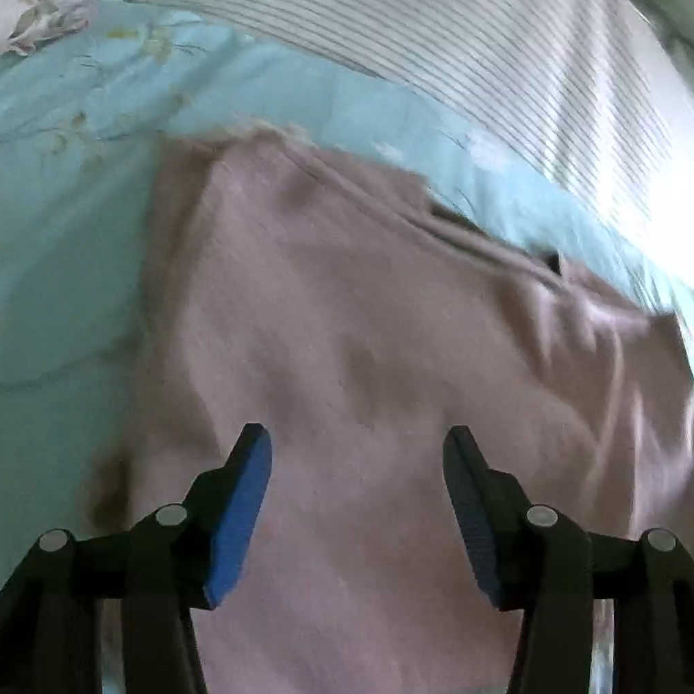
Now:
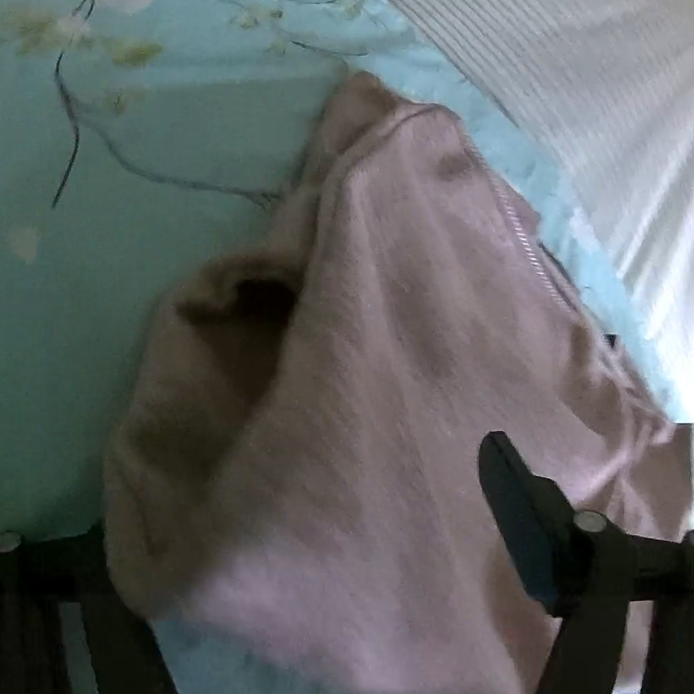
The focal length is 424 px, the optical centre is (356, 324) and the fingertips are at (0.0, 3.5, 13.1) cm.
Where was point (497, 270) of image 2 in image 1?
[385, 278]
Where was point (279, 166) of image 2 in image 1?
[126, 308]
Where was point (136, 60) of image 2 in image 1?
out of view
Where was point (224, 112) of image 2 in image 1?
[58, 276]
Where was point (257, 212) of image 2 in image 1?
[121, 373]
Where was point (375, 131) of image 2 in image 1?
[197, 211]
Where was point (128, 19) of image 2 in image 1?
out of view
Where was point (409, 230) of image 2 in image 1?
[266, 304]
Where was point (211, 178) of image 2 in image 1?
[73, 360]
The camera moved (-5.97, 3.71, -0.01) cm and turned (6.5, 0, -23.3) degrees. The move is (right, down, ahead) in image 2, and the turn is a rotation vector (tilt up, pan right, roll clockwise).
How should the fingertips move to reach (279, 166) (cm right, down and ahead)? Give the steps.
In image 1: (126, 308)
Lens distortion: too large to triangulate
Depth by eye ≈ 16.5 cm
Right of the camera ≈ -3.2 cm
Down from the camera ≈ -6.5 cm
Offset = (right, down, depth) - fingertips = (-3.2, -6.5, 16.5) - (0.0, 3.5, 13.1) = (-3.2, -10.0, 3.4) cm
Between the fingers? no
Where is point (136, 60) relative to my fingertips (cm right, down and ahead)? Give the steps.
In image 1: out of view, so can't triangulate
Depth by eye ≈ 13.7 cm
Right of the camera ≈ -9.4 cm
Down from the camera ≈ -11.2 cm
Offset = (right, down, depth) - fingertips = (-9.4, -11.2, 13.7) - (0.0, 3.5, 13.1) = (-9.4, -14.7, 0.6) cm
Between the fingers? no
